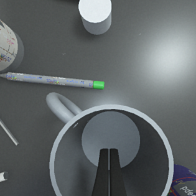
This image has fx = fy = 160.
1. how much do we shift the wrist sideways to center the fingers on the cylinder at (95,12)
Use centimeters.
1.4 centimeters left
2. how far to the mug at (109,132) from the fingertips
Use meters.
0.084 meters
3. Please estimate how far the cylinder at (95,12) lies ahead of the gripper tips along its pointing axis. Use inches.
4.4 inches
